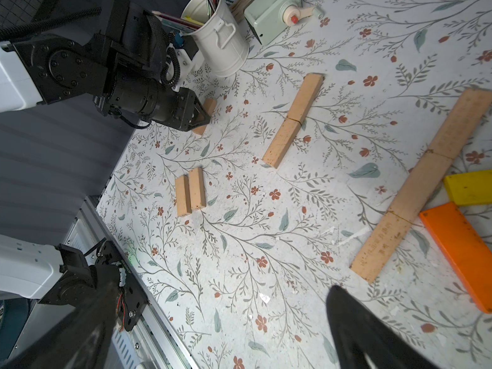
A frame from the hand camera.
Question: To swap the places of the white cup seen at 218,41 and the orange block seen at 472,259, which way in the image must the white cup seen at 218,41 move, left or right?
[A] left
[B] right
Answer: [B] right

Question: In the camera image, is it false that the orange block seen at 472,259 isn't on the white cup seen at 218,41's right?
[A] no
[B] yes
Answer: [B] yes

Question: If objects were handed over in order from the top of the image to the bottom, which of the white cup seen at 218,41 or the orange block seen at 472,259 would be handed over last?
[A] the orange block
[B] the white cup
Answer: [A] the orange block

Question: If you slide a card upward over the picture from the bottom, which of the orange block seen at 472,259 or the white cup seen at 218,41 disappears later?
[A] the white cup
[B] the orange block
Answer: [A] the white cup

